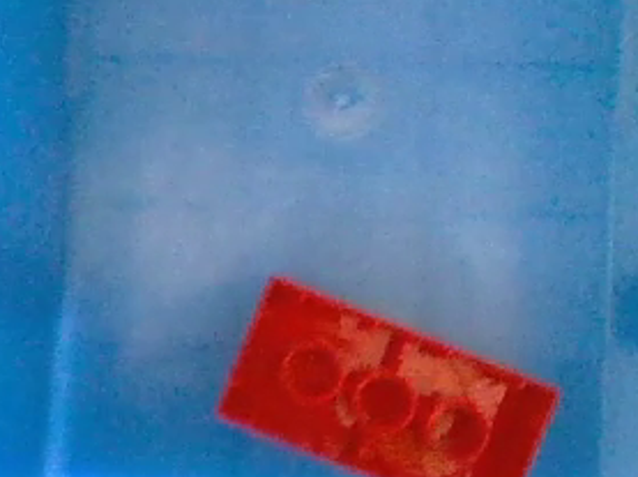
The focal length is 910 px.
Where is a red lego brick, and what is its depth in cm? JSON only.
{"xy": [335, 381], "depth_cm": 18.9}
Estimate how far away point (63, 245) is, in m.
0.211
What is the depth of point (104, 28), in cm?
21.2
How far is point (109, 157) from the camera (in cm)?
21.3
